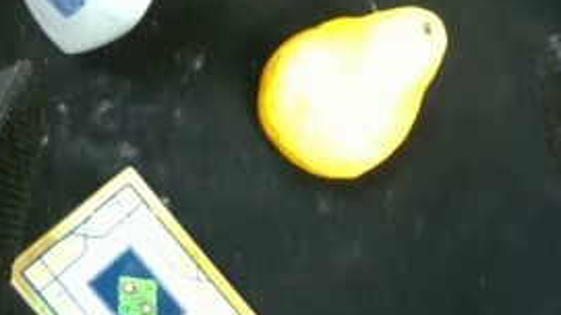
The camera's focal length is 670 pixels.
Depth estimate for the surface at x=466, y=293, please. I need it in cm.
about 33.4 cm
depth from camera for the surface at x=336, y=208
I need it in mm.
about 317 mm
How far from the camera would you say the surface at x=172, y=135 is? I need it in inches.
about 11.5 in
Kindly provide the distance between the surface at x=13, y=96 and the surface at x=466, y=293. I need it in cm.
about 27.5 cm
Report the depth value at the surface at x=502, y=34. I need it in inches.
about 15.1 in
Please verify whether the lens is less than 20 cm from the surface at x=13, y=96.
yes
